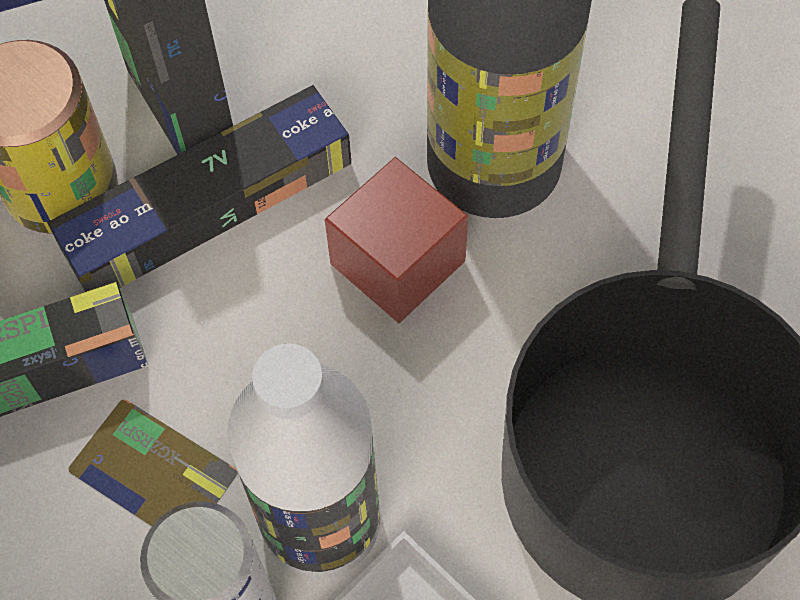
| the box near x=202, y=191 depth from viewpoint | 82.4 cm |
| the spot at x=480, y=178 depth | 81.4 cm |
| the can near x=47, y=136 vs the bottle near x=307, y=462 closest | the bottle |
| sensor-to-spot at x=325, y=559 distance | 72.0 cm |
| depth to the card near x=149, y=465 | 78.5 cm |
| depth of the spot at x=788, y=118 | 88.4 cm |
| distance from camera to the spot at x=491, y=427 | 79.3 cm |
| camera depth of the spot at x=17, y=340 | 77.0 cm |
